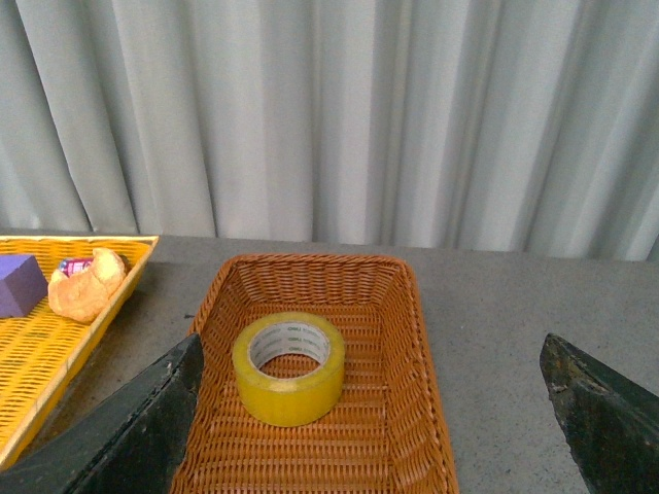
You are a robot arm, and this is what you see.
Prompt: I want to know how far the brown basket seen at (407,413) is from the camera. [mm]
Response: 374 mm

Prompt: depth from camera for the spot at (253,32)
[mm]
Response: 546 mm

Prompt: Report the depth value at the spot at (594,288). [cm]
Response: 61.1 cm

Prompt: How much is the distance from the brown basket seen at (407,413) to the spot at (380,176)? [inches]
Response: 16.3 in

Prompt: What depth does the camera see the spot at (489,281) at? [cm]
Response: 62.7 cm

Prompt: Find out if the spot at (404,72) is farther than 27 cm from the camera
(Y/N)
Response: Y

